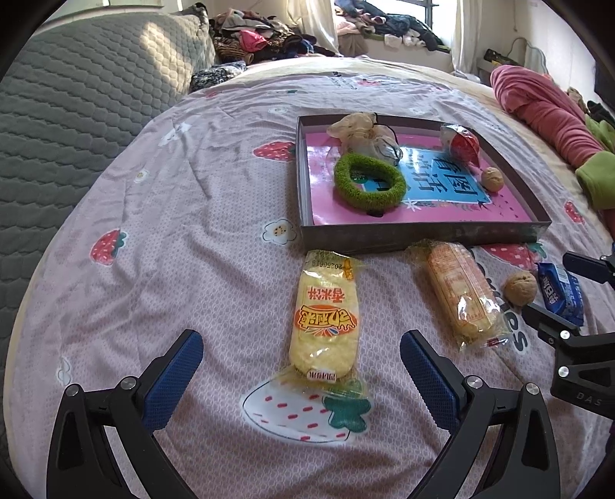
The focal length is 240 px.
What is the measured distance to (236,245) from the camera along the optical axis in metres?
0.20

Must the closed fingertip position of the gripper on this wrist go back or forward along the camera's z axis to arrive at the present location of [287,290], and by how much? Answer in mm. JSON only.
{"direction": "forward", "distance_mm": 45}

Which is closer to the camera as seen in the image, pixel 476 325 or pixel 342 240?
pixel 476 325

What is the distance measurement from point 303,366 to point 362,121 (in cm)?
27.3

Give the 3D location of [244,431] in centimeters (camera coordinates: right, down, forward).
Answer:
(-3.5, 10.1, 11.3)

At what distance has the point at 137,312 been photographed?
163 millimetres

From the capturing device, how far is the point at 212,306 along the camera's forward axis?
0.545 feet

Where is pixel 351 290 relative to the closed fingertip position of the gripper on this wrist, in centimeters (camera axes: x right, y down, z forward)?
(3.1, -1.7, 1.9)

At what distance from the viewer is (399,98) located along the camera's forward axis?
40.6cm

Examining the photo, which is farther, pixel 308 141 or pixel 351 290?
pixel 308 141

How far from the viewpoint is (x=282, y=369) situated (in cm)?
14.0

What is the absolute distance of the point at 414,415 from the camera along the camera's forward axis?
0.11 metres

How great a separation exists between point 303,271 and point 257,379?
78 mm

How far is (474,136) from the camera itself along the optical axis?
0.23 meters

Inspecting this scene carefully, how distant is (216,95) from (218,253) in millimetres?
593

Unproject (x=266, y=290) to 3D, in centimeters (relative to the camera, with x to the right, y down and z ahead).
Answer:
(-2.7, 2.1, 17.5)

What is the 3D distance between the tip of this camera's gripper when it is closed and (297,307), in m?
0.01

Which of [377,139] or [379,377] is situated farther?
[377,139]

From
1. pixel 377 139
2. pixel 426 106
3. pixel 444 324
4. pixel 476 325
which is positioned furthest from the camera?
pixel 426 106

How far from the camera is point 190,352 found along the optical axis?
99 mm

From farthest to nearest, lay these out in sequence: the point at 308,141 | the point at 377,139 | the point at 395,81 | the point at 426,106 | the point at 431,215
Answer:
the point at 395,81
the point at 426,106
the point at 308,141
the point at 377,139
the point at 431,215

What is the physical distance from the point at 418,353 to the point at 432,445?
7.6 centimetres

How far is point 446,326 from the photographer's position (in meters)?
0.15

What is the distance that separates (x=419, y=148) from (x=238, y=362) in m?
0.34

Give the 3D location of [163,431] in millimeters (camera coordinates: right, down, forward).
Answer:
(-94, 113, 108)

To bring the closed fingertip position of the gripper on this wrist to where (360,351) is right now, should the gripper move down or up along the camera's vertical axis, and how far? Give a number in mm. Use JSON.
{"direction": "down", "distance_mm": 23}

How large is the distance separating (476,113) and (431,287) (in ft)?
1.89
